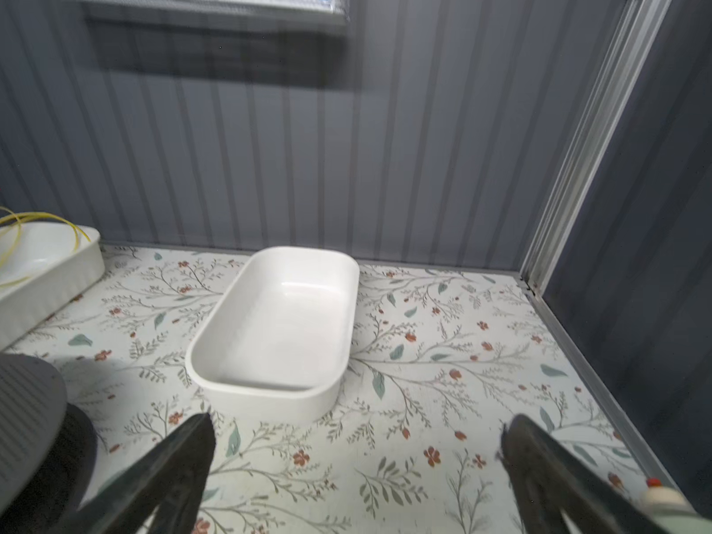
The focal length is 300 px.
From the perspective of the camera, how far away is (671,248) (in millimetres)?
342

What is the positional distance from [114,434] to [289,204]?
39.0cm

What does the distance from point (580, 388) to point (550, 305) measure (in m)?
0.22

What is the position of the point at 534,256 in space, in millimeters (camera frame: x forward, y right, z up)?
(576, 347, 20)

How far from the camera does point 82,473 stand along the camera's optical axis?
0.893ft

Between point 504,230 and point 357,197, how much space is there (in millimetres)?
287

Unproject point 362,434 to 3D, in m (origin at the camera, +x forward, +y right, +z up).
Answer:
(0.311, 0.007, -0.160)

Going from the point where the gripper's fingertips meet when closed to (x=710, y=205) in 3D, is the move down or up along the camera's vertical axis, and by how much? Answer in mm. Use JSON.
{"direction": "up", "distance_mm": 108}

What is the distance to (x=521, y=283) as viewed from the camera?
57.7 cm

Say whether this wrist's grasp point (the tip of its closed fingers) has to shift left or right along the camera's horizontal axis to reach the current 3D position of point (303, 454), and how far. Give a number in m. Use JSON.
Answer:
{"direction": "left", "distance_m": 0.050}

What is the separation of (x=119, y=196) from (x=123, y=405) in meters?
0.42

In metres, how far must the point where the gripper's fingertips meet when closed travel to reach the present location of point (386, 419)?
0.25

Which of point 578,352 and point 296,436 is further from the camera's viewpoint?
point 578,352

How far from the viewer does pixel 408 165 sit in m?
0.51

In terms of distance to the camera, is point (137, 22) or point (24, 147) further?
point (24, 147)

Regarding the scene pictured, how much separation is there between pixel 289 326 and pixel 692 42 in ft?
1.90

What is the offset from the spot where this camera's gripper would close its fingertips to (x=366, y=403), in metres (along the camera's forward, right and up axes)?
(0.243, 0.012, -0.094)

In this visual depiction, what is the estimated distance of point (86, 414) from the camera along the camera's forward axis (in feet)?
1.03

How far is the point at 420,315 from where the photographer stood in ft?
1.51

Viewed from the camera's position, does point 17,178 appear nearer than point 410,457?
No

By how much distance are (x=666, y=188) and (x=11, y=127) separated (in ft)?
3.23

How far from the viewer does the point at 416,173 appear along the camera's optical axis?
0.52 meters

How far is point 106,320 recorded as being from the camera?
0.42m

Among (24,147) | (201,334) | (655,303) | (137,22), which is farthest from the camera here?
(24,147)

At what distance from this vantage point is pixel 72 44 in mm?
448

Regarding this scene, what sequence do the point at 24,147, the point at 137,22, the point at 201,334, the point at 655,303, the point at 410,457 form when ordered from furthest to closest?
the point at 24,147 > the point at 137,22 > the point at 655,303 > the point at 201,334 > the point at 410,457

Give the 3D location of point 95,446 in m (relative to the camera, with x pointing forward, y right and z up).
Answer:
(0.290, -0.246, -0.159)
